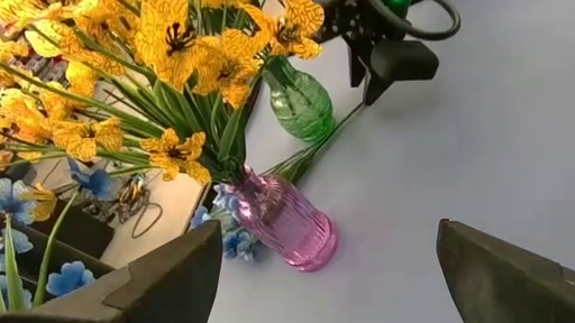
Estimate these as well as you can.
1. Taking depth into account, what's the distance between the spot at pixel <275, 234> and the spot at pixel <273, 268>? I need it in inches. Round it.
3
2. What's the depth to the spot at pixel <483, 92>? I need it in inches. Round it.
15
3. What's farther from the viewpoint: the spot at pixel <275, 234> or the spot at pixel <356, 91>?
spot at pixel <356, 91>
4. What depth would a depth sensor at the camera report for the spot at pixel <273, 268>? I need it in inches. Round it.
16
